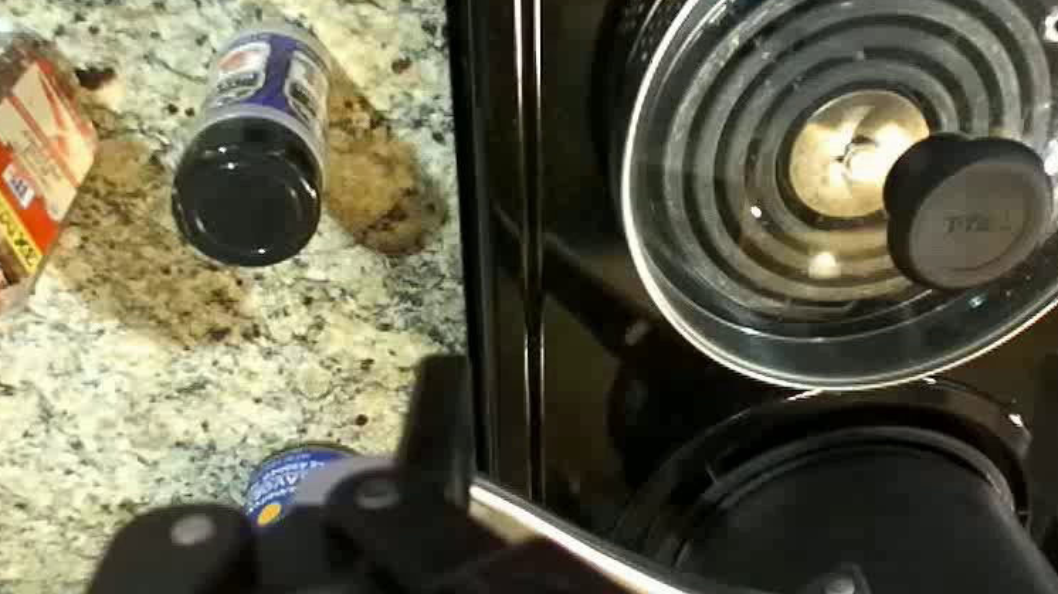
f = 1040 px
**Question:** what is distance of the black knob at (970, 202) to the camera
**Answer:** 31.6 cm

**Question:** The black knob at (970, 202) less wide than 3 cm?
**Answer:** Nope

